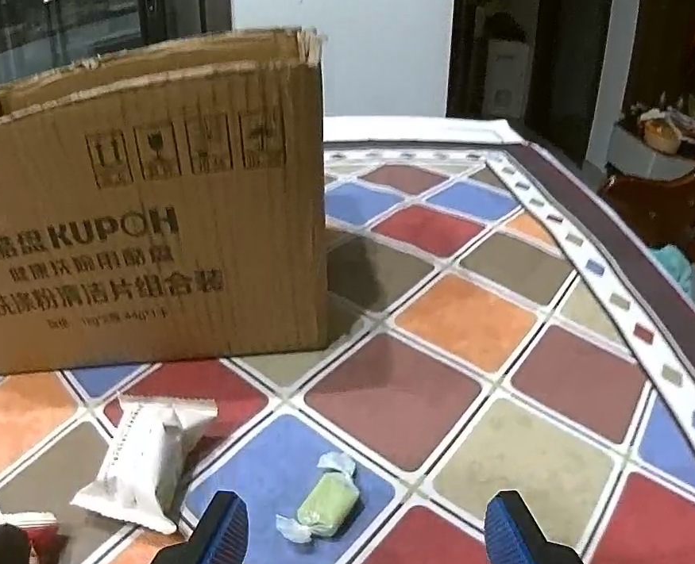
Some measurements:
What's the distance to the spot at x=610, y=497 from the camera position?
17.8 centimetres.
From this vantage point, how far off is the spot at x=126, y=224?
20.0 centimetres.
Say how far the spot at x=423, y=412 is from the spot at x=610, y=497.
9.8 centimetres.
